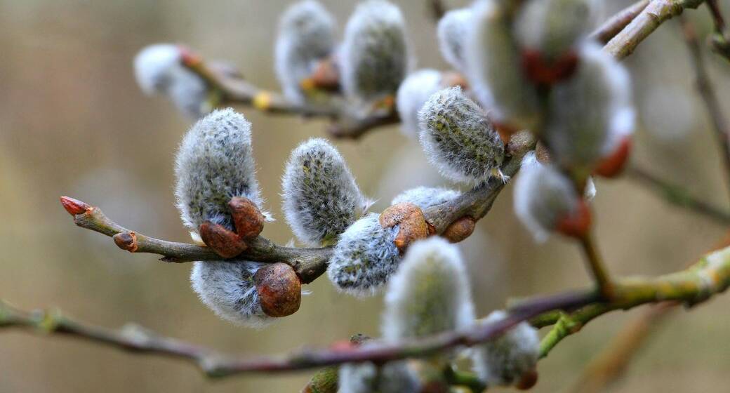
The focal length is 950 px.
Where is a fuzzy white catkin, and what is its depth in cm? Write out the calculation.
Position in the image: (589, 109)
Endpoints: (569, 166), (608, 54)
Span in pixels = √((608 − 569)² + (166 − 54)²) = 119 px
True span ≈ 1.6 cm
Distance = focal length × true span / span in pixels = 950 × 1.6 / 119 = 12.8 cm
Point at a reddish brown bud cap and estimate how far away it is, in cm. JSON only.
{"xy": [278, 289], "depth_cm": 16.4}
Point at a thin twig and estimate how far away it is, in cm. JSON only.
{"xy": [596, 265], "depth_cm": 13.2}
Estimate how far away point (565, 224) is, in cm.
13.0
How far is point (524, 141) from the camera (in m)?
0.177
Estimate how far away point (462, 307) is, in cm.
13.9
